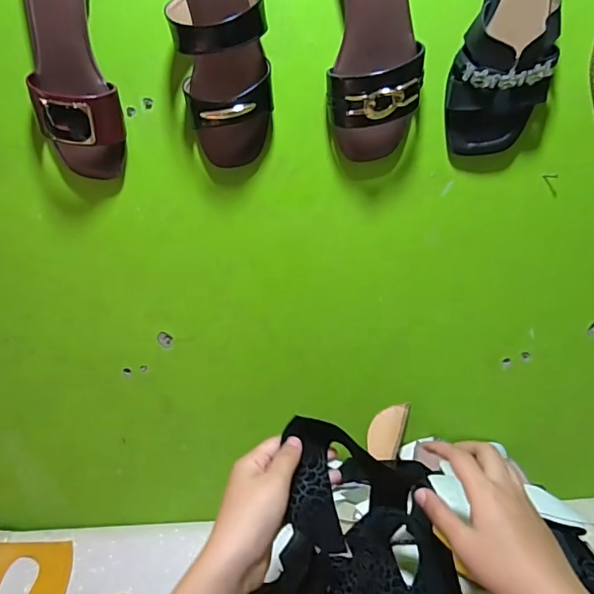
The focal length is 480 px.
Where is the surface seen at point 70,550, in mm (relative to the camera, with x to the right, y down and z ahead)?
(-349, 388, 726)

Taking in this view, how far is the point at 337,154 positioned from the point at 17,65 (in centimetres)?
35.0

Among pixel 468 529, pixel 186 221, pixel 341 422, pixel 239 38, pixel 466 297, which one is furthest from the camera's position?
pixel 341 422

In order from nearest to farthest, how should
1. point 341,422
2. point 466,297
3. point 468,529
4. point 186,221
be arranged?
point 468,529
point 186,221
point 466,297
point 341,422

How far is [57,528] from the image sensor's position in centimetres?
78.1

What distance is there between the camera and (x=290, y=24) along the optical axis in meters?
0.473

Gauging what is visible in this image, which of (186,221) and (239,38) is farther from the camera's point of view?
(186,221)

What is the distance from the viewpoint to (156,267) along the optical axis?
23.07 inches

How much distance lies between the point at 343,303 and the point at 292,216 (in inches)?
5.32

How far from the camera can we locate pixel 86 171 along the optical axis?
0.511 m

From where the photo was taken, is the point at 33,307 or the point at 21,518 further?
the point at 21,518

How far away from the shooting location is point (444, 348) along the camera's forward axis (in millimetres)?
660

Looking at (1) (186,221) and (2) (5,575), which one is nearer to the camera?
(1) (186,221)

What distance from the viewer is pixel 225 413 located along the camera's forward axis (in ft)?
2.287

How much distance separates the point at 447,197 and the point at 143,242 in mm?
364

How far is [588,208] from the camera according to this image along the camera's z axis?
58.0cm

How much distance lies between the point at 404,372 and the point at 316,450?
0.289 m

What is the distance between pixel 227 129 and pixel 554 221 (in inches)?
15.60

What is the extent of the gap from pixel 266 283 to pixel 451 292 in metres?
0.234

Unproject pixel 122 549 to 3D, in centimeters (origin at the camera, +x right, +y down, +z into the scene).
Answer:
(-27.0, 38.8, 73.5)

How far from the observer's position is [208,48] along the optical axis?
1.424 feet

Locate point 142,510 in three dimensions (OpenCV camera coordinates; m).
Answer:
(-0.250, 0.342, 0.766)

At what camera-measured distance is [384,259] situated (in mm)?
594
